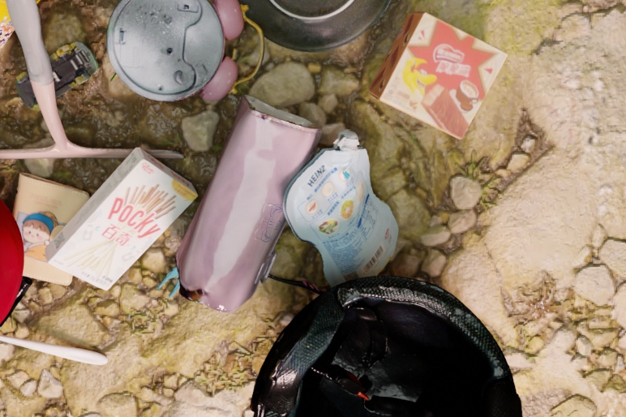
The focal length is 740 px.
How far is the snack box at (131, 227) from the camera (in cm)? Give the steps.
Opposite edges: (170, 168), (72, 275)
Actual span ≈ 15.7 cm
Span in pixels = √((170 − 72)² + (275 − 168)²) = 145 px
Depth = focal length × actual span ÷ span in pixels = 740 × 15.7 ÷ 145 = 80.1 cm
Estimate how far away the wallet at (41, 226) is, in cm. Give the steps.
Opposite edges: (54, 181), (34, 279)
Actual span ≈ 11.1 cm
Span in pixels = √((54 − 34)² + (279 − 181)²) = 100 px
Depth = focal length × actual span ÷ span in pixels = 740 × 11.1 ÷ 100 = 82.1 cm
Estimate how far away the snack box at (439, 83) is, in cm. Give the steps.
Opposite edges: (389, 50), (484, 98)
Actual span ≈ 10.7 cm
Span in pixels = √((484 − 389)² + (98 − 50)²) = 106 px
Depth = focal length × actual span ÷ span in pixels = 740 × 10.7 ÷ 106 = 74.7 cm
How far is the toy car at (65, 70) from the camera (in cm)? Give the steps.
Opposite edges: (20, 98), (92, 53)
Actual span ≈ 9.0 cm
Span in pixels = √((92 − 20)² + (98 − 53)²) = 85 px
Depth = focal length × actual span ÷ span in pixels = 740 × 9.0 ÷ 85 = 78.4 cm
